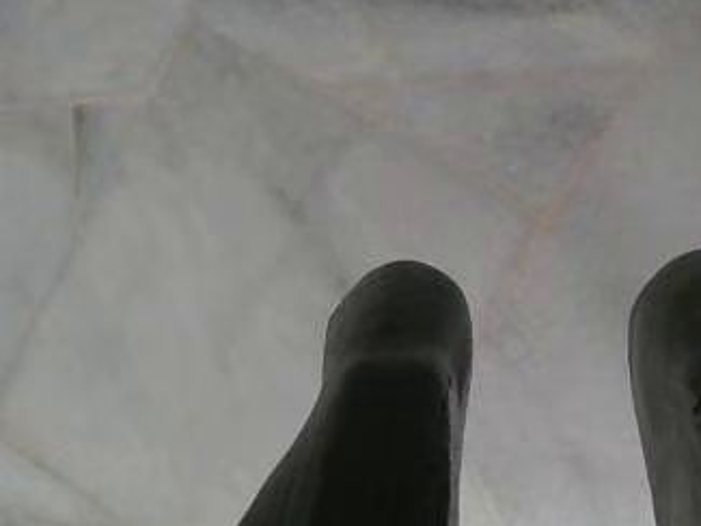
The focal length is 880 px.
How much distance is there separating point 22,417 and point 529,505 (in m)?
0.395

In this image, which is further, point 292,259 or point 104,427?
point 104,427

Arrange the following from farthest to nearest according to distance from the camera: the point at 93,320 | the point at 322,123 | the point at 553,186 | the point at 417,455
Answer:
the point at 93,320, the point at 322,123, the point at 553,186, the point at 417,455

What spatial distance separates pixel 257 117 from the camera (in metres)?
0.649

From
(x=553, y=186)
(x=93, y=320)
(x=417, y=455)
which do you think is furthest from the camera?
(x=93, y=320)

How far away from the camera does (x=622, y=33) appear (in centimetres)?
56.3

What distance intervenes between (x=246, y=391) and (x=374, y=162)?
19.1 cm

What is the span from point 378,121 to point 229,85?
4.49 inches

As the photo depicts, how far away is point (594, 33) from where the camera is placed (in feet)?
1.866

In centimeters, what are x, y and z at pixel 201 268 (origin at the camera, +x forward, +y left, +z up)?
(66.9, 10.6, -0.4)

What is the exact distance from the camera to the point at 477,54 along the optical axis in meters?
0.594

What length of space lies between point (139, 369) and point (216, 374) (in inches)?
2.46

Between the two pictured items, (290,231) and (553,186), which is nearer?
(553,186)

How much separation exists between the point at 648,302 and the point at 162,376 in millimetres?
620

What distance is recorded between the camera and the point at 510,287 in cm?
59.4

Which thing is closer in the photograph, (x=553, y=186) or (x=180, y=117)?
(x=553, y=186)

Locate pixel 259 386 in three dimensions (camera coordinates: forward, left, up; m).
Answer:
(0.659, 0.064, -0.090)

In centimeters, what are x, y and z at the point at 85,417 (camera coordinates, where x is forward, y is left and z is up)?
(70.8, 19.7, -11.7)

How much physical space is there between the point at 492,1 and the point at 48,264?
0.385m

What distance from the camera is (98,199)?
695 millimetres

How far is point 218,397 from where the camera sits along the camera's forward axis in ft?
2.199

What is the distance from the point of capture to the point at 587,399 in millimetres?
582

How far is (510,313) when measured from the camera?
59.5 centimetres
